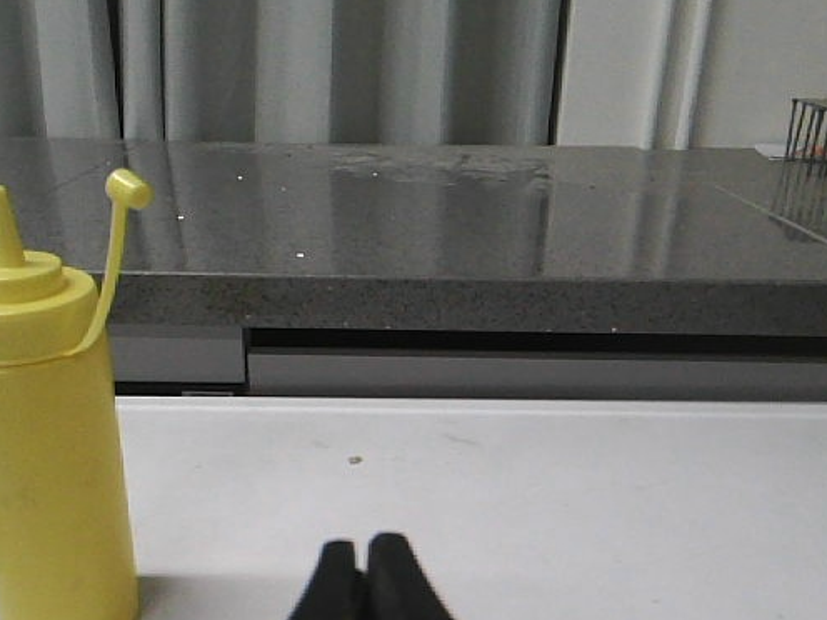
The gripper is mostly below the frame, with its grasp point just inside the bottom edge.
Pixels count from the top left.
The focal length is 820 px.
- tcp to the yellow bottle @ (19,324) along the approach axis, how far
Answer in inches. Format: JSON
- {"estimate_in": 7.4}
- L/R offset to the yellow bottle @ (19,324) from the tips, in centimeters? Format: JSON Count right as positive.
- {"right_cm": -12.9}
